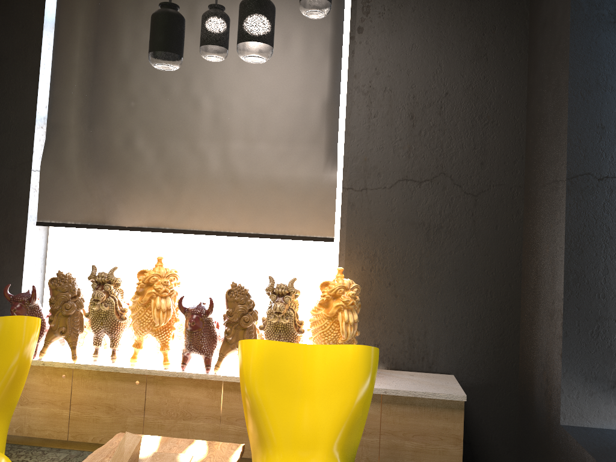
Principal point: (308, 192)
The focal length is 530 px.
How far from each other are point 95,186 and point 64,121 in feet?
1.77

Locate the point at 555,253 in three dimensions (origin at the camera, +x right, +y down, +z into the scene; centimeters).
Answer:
(129, 32, 278)

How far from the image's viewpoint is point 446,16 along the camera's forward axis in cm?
348

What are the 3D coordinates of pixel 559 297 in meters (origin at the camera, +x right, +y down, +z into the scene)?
(1.27, 0.53, 2.69)

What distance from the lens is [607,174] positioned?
2666 mm

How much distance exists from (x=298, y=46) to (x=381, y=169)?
3.59ft

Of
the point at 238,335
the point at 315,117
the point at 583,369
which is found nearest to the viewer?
the point at 583,369

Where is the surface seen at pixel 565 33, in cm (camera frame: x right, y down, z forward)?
(135, -83, 279)

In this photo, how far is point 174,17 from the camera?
6.20ft

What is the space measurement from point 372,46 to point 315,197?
1081 millimetres

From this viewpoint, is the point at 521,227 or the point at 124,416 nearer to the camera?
the point at 124,416

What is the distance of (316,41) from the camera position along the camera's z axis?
12.4 feet

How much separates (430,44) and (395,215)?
3.74ft

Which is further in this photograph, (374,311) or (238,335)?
(374,311)

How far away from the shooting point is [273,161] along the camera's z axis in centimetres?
374

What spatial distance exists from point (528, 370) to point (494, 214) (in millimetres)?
943

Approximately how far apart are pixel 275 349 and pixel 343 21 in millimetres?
2420

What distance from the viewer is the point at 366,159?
3.47 metres

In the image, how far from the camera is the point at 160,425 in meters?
3.09

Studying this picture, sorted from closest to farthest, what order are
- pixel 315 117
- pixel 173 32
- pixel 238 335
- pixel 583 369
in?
pixel 173 32, pixel 583 369, pixel 238 335, pixel 315 117

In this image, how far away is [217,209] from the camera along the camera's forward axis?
3760 mm

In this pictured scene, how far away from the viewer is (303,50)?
378 cm
